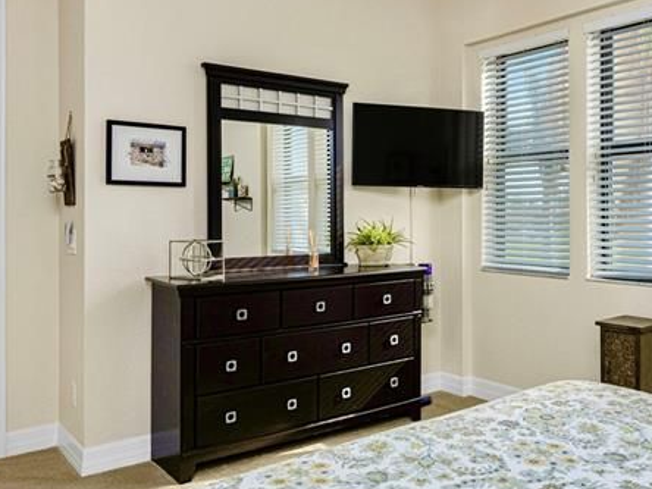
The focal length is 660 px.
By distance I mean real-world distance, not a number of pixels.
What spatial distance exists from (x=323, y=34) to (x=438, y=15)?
108 cm

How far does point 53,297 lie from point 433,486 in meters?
2.99

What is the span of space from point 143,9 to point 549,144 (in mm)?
2539

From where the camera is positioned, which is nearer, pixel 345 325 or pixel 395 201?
pixel 345 325

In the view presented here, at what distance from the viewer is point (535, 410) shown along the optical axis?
80.8 inches

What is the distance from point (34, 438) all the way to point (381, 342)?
6.47 feet

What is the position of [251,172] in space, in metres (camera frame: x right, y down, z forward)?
(-0.41, -0.43, 3.95)

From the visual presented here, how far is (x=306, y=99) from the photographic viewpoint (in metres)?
4.14

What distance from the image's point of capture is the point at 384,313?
155 inches

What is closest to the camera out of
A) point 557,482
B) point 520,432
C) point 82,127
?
point 557,482

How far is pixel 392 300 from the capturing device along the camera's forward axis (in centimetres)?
398

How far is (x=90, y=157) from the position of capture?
11.4ft

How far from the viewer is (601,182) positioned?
380cm

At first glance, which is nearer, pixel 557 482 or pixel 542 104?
pixel 557 482

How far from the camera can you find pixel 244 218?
12.9 ft

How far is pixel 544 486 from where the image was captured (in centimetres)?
148

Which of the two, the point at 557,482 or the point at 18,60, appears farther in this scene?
the point at 18,60

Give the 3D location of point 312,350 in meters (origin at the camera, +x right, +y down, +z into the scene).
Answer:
(-0.05, 0.58, 3.66)

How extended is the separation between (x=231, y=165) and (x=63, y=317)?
4.07ft

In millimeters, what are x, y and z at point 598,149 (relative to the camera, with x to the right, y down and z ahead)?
(1668, -584, 3806)

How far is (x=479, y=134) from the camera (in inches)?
173

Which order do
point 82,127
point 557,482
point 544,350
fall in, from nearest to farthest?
point 557,482 < point 82,127 < point 544,350

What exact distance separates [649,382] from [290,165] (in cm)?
240
